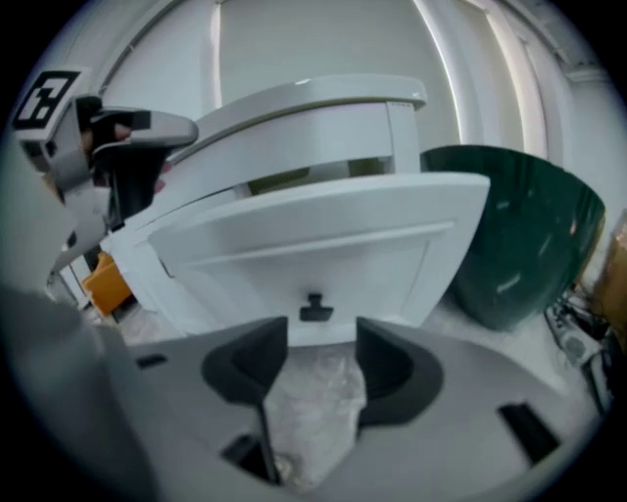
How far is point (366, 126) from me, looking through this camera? Approx. 19.5 centimeters
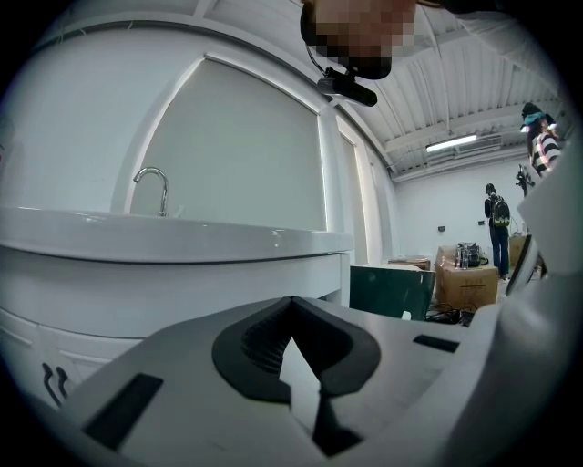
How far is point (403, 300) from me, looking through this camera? Approx. 36.7 centimeters
